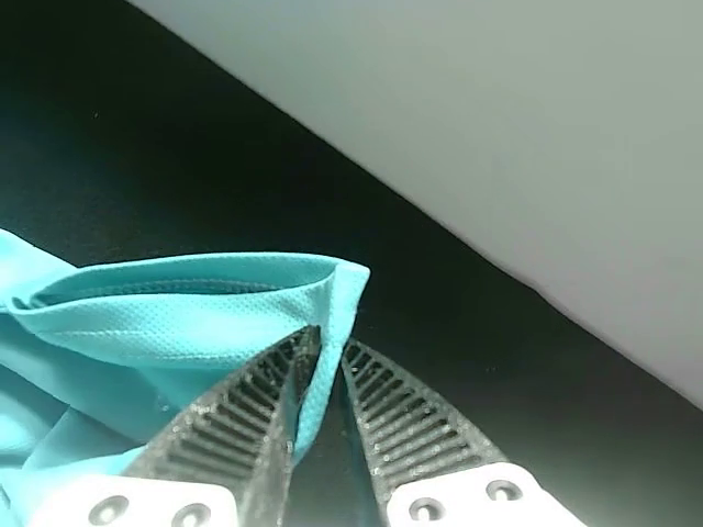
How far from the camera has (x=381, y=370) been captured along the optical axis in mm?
115

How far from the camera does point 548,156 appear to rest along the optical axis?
0.971ft

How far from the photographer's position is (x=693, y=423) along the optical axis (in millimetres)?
381

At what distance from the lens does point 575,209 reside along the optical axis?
1.037 feet

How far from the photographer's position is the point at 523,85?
0.27m

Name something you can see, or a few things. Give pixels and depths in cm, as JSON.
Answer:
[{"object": "pale wall", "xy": [495, 109], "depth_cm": 28.7}]

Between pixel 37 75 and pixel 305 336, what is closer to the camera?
pixel 305 336

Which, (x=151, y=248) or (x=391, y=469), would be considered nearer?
(x=391, y=469)

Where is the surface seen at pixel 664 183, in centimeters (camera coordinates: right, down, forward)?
(17.6, -4.1, 27.8)

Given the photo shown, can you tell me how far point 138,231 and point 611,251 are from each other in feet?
0.96

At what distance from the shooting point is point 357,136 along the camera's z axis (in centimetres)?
34.7

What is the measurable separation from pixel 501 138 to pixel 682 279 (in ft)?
0.49

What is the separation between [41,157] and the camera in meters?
0.27

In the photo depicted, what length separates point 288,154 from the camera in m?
0.34

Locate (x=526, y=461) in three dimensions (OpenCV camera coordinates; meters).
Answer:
(0.112, 0.127, 0.312)

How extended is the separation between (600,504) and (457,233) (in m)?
0.20

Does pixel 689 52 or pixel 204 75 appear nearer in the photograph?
pixel 689 52

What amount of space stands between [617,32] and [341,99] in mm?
163
